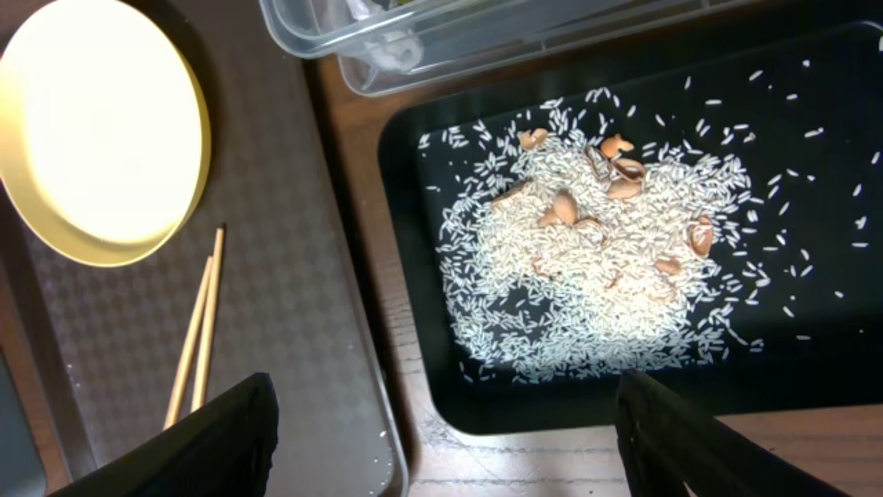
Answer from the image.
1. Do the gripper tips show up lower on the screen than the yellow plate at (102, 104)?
yes
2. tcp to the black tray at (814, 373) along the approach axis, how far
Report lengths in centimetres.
roughly 11.4cm
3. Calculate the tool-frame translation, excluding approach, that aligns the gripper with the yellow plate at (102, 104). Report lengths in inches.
9.8in to the left; 1.2in up
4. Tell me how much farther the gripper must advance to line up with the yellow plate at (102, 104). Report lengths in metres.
roughly 0.267m
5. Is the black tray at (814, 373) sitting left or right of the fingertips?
right
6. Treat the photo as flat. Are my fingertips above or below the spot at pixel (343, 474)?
above
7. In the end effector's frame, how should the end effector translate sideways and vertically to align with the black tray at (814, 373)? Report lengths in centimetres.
19.8cm to the right; 8.6cm down
